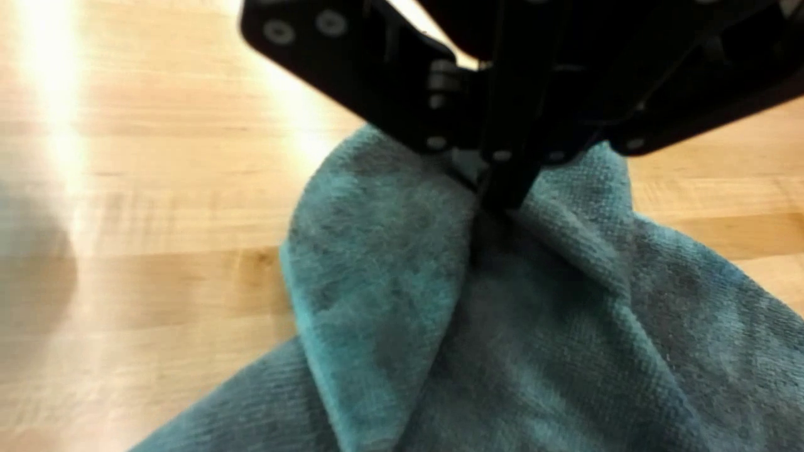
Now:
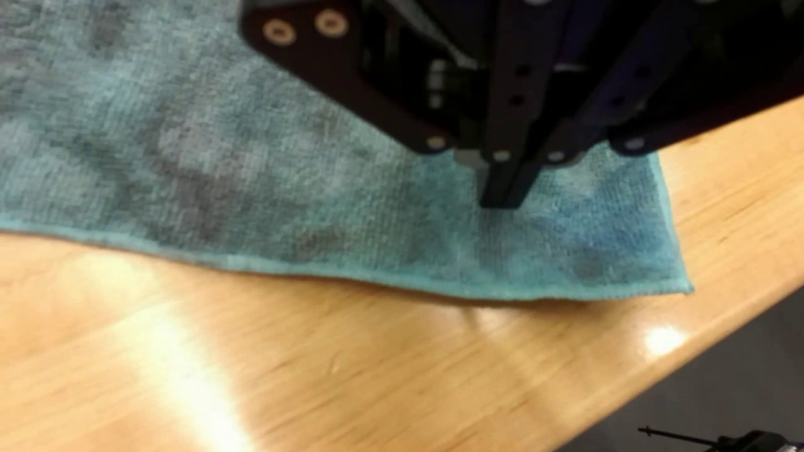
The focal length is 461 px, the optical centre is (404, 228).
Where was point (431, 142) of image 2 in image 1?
on the gripper
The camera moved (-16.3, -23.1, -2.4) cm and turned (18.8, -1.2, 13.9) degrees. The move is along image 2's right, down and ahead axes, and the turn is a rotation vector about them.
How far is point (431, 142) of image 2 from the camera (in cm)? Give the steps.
Same point in image 1: it moves with the camera, so can't triangulate
Depth by eye ≈ 11.0 cm
